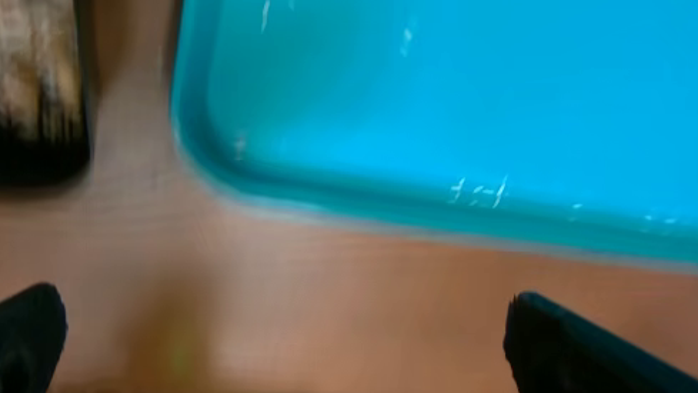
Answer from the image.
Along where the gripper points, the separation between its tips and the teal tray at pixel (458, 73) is 0.127 meters.
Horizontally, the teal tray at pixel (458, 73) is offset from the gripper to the right.
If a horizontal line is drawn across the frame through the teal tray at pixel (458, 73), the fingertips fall below it.
